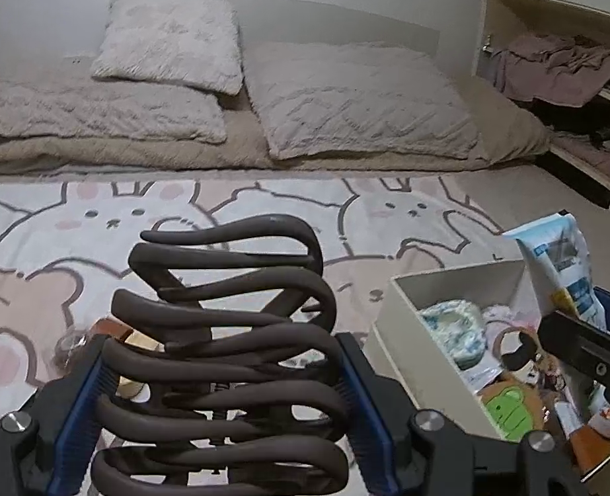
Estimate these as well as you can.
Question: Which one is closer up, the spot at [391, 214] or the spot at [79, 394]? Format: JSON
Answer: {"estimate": "spot at [79, 394]"}

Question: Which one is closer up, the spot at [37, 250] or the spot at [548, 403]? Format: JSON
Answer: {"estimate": "spot at [548, 403]"}

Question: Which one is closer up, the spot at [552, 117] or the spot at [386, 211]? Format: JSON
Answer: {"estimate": "spot at [386, 211]"}

